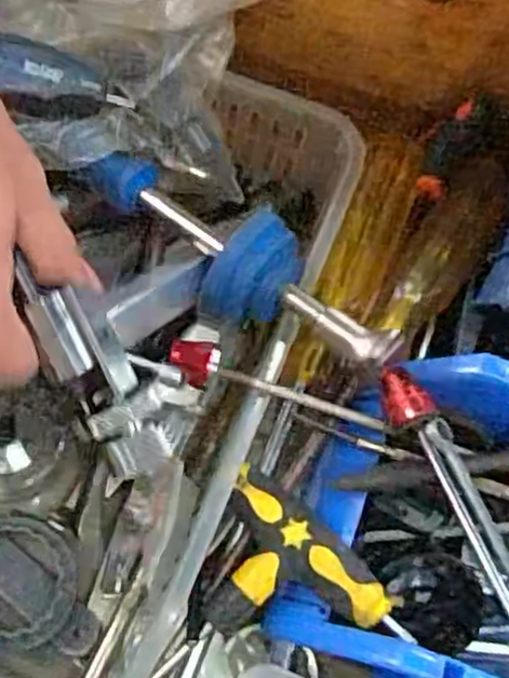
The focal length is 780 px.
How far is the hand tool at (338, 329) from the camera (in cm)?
30.6
